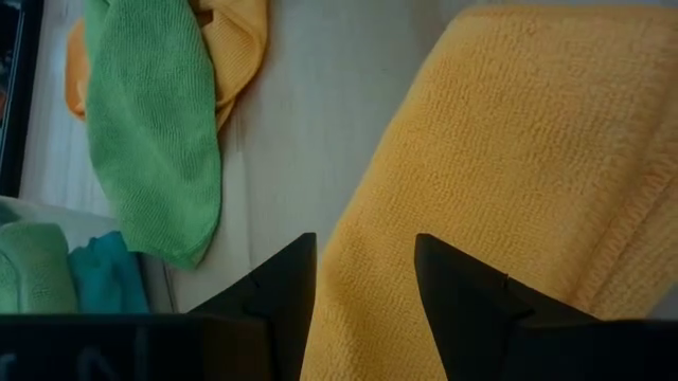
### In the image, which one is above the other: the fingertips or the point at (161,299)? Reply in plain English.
In the image, the fingertips are above the point at (161,299).

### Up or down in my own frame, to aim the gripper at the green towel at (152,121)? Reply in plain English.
To aim directly at the green towel at (152,121), the end effector must shift, in its own frame, up.

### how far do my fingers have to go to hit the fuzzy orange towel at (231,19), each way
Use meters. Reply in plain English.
Move the gripper 0.084 meters left, 0.087 meters up and 0.156 meters forward.

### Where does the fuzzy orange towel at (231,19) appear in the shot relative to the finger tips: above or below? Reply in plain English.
In the shot, the fuzzy orange towel at (231,19) is above the finger tips.

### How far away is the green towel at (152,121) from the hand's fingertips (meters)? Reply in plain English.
It's 0.190 meters.

